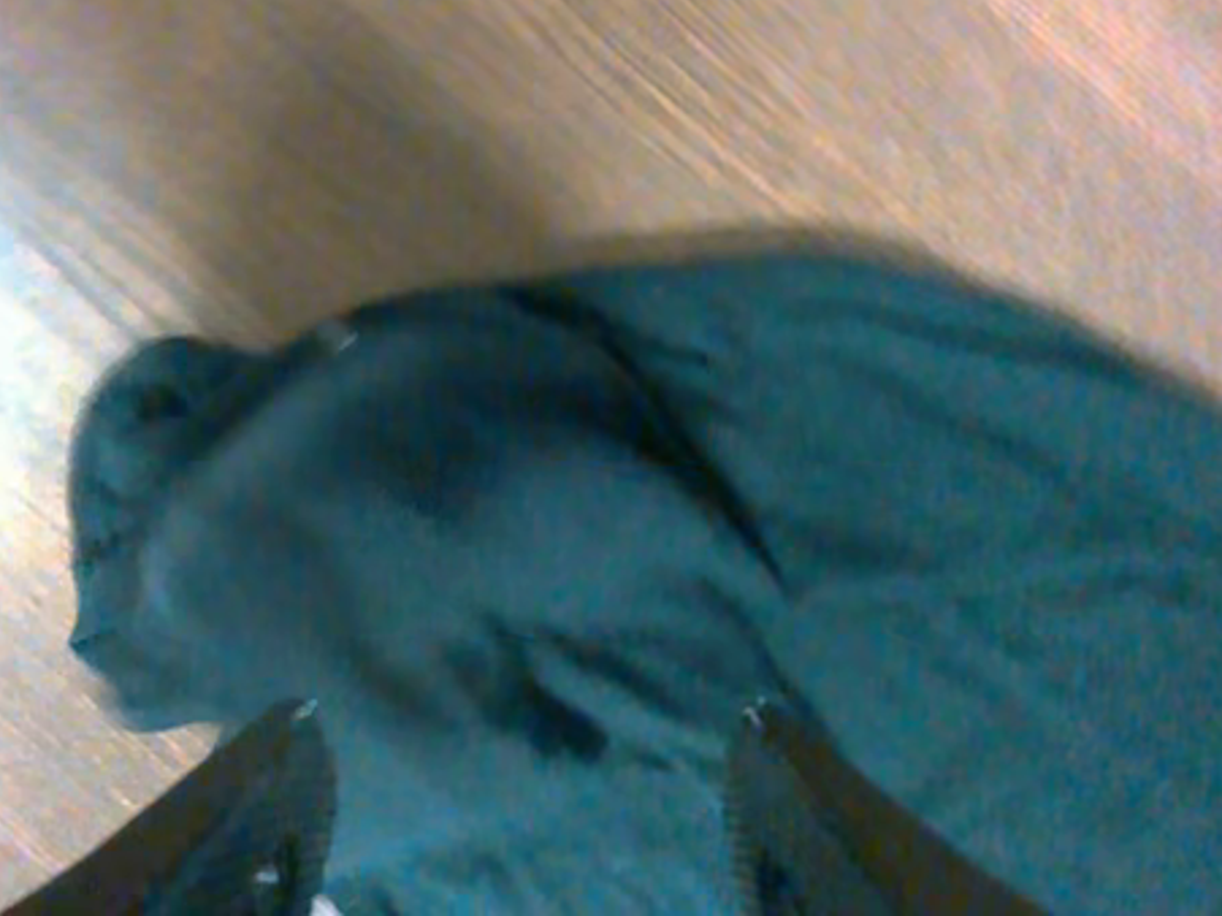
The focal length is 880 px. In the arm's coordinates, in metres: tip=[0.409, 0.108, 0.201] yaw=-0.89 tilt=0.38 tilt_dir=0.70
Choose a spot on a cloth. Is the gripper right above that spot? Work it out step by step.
Cloth: pixel (578, 508)
Going straight down, the gripper lands at: (533, 500)
Offset right in the image ≈ 0.015 m
Offset up in the image ≈ -0.003 m
Image right, in the arm's axes = (cos(yaw), sin(yaw)) = (cos(-0.89), sin(-0.89)) = (0.629, -0.777)
Image up, in the arm's axes = (-sin(yaw), cos(yaw)) = (0.777, 0.629)
Move = offset right × image right + offset up × image up = 0.015 × (0.629, -0.777) + (-0.003) × (0.777, 0.629) = (0.007, -0.014) m
New position = tip + move = (0.409, 0.108) + (0.007, -0.014) = (0.416, 0.094) m
Length of the move = √(0.007² + (-0.014)²) = 0.016 m
Lined up (within 0.02 m)? 0.016 < 0.02, so yes
